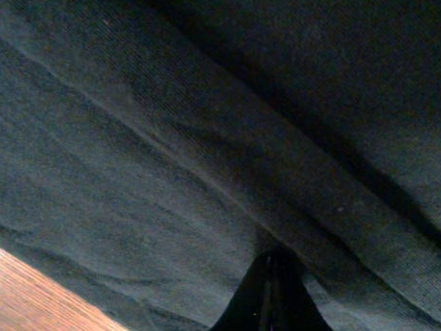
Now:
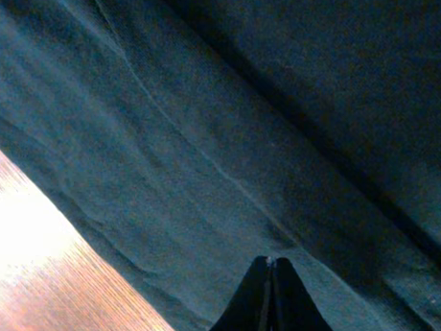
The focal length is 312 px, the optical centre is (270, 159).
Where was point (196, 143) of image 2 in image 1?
[28, 48]
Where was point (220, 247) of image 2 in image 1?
[99, 185]
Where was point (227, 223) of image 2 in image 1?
[100, 153]
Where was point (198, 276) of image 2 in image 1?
[85, 226]
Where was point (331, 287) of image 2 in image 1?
[236, 212]
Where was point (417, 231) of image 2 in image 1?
[323, 127]
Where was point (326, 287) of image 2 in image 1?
[231, 212]
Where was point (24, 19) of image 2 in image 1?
out of view
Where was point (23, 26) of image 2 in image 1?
out of view
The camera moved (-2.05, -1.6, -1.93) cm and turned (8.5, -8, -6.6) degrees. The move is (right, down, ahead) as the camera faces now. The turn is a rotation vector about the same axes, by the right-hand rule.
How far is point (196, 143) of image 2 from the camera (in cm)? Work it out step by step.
Match in image 1: (28, 48)
Lens distortion: small
Without the rotation = (28, 48) rotated by (-8.5, 8, 6.6) degrees = (109, 84)
Shift in x = 109 - 196 = -87 px
Pixels from centre = 109 - 270 = -161 px
Depth = (focal length · move right - pixels from centre · move ahead) / shift = (312 · (-2.05) - (-161) · (-1.93)) / (-87) = (-639.6 - 310.73) / (-87) = -950.33 / (-87) = 10.9 cm
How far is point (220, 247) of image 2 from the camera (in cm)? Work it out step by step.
Match in image 1: (99, 185)
Lens distortion: small
Without the rotation = (99, 185) rotated by (-8.5, 8, 6.6) degrees = (145, 213)
Shift in x = 145 - 220 = -75 px
Pixels from centre = 145 - 270 = -125 px
Depth = (focal length · move right - pixels from centre · move ahead) / shift = (312 · (-2.05) - (-125) · (-1.93)) / (-75) = (-639.6 - 241.25) / (-75) = -880.85 / (-75) = 11.7 cm
